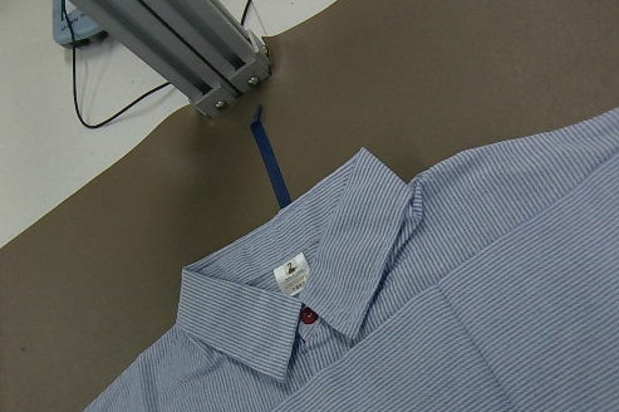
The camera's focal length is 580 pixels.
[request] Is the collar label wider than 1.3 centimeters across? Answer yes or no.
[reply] Yes.
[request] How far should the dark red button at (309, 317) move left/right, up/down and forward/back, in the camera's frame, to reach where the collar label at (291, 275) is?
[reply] Left: 1.2 centimeters, then up: 2.7 centimeters, then forward: 1.8 centimeters.
